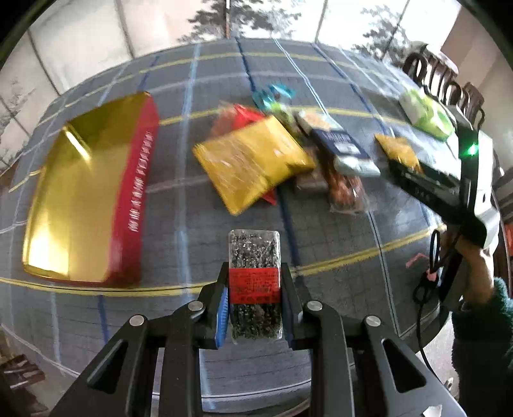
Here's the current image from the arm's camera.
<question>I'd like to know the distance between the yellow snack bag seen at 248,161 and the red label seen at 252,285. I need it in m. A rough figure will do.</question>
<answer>0.11 m</answer>
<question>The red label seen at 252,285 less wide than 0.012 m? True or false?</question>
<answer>false</answer>
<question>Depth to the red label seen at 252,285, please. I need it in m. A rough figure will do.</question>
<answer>0.09 m</answer>
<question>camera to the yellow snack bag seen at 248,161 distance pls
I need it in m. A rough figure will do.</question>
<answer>0.16 m</answer>
